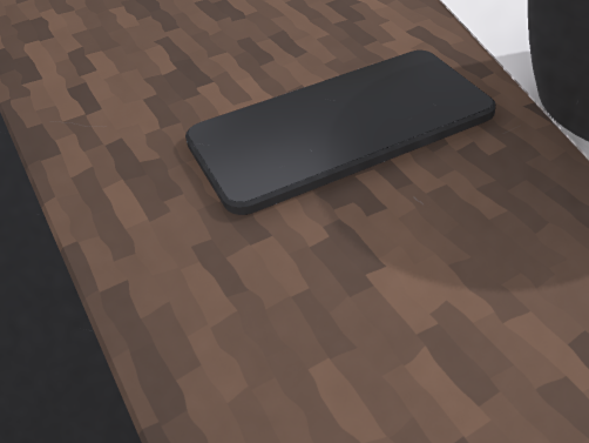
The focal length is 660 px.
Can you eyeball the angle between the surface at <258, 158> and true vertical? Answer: 90 deg
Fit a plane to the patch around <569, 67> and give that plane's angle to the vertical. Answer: 10 deg
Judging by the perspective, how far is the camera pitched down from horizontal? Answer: 44 deg
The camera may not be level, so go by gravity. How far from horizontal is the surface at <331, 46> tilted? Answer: 0 deg
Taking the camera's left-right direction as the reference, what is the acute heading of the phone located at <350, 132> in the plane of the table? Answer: 25 deg
